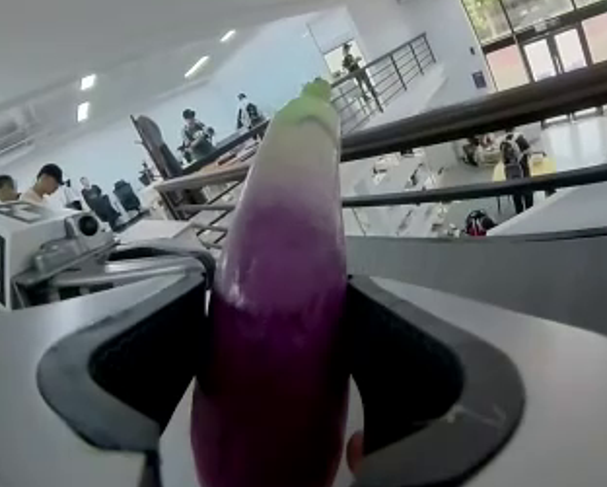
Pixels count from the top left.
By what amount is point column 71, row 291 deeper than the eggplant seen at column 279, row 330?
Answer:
0.07 m.
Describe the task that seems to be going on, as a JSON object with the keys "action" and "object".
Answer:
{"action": "holding between gripper jaws", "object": "eggplant"}
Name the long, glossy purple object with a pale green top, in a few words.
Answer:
An eggplant
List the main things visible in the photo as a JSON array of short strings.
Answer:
["eggplant", "black gripper jaws", "metal railings", "people", "ceiling lights", "glass doors", "white walls"]
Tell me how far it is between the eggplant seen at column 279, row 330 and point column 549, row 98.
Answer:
0.70 m.
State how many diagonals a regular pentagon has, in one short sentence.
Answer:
A regular pentagon has five diagonals.
